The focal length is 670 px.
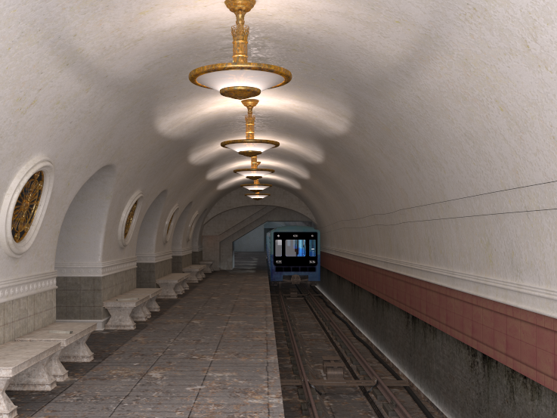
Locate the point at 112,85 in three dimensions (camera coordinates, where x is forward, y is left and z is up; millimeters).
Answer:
(7841, 1958, 1450)

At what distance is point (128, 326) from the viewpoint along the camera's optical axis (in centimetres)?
1202

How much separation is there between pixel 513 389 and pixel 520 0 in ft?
14.8

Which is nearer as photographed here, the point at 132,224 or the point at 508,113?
the point at 508,113

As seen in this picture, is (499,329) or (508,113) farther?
(499,329)

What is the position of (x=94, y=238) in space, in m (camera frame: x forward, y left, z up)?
(11.96, 3.34, -0.53)

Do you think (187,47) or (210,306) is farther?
(210,306)

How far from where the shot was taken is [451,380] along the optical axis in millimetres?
9901

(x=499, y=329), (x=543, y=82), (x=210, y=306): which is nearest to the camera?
(x=543, y=82)

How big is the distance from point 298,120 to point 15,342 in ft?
23.3

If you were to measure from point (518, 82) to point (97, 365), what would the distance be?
615cm

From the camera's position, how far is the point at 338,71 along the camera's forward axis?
8.57 metres

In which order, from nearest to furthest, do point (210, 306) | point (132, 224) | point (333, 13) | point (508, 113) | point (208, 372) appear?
point (508, 113)
point (333, 13)
point (208, 372)
point (132, 224)
point (210, 306)

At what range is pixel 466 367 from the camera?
9.19 meters

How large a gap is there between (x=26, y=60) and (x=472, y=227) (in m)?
5.49

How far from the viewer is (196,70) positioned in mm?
6269

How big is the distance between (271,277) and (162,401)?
22.4 m

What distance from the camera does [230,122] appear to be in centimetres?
1343

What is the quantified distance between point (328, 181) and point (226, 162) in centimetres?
317

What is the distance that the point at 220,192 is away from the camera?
27.7m

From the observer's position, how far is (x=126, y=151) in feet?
35.5

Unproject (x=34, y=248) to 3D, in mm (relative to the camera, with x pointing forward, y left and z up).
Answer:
(8334, 3101, -497)

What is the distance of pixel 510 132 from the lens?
246 inches
